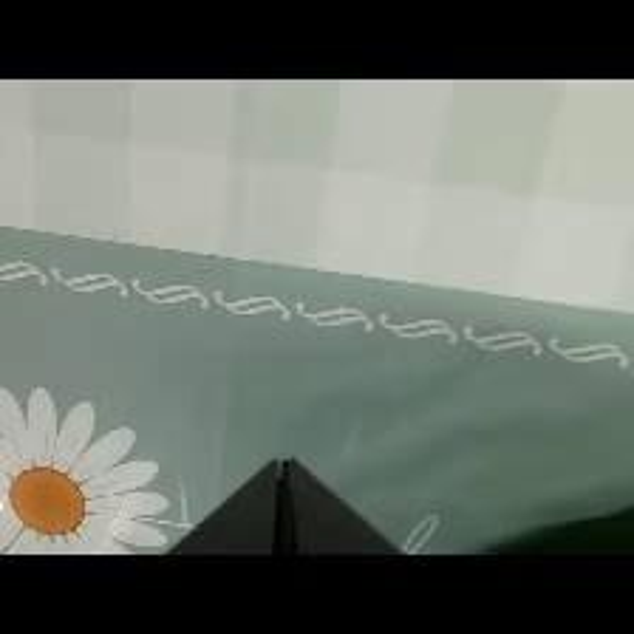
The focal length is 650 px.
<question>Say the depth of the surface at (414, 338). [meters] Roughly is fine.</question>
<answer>0.29 m</answer>
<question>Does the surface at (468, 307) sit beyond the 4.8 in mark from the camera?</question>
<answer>yep</answer>
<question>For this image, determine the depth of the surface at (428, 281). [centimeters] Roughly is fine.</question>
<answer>28 cm</answer>
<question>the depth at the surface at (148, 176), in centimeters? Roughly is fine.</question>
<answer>27 cm</answer>
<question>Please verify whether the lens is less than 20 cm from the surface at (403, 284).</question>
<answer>nope</answer>
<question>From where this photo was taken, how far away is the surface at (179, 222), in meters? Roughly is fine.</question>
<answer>0.28 m</answer>
